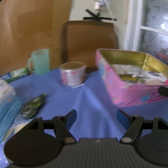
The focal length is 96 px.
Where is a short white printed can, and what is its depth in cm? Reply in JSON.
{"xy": [73, 73], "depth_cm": 27.2}
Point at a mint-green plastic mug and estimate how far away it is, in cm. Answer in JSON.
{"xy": [39, 62], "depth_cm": 33.1}
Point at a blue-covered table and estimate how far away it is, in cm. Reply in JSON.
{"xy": [90, 98], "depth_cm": 24.1}
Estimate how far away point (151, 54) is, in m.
0.536
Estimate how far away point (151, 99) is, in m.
0.231
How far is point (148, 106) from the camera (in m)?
0.233
